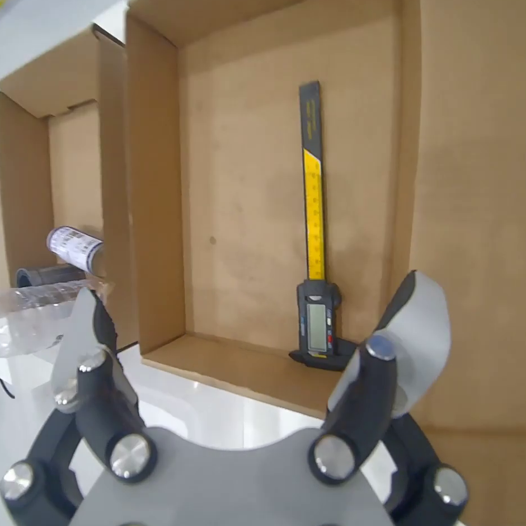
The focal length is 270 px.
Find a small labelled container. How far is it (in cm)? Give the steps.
Position in the image: (75, 247)
Edge pixels: (72, 264), (86, 234)
Span in the image = √((86 - 72)² + (264 - 234)²) = 33 px
Real span ≈ 4.0 cm
Distance = focal length × real span / span in the image = 270 × 4.0 / 33 = 32.7 cm
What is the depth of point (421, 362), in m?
0.078
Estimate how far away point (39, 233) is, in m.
0.390
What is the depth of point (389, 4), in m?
0.178
